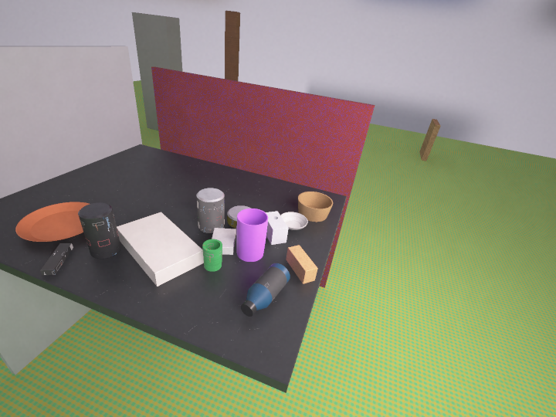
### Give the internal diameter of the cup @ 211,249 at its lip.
0.035 m

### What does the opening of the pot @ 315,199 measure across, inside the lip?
0.108 m

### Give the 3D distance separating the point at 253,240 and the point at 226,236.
0.110 m

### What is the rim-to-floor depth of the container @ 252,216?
0.109 m

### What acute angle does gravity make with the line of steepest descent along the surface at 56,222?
90 deg

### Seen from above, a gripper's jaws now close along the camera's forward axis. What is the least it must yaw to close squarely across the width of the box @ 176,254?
44 deg

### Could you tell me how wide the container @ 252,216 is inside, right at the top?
0.071 m

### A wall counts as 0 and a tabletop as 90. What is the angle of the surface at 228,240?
90 deg

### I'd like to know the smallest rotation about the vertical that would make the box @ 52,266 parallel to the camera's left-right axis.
80 deg

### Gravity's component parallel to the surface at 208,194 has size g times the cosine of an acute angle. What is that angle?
90 deg

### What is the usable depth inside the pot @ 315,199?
0.048 m

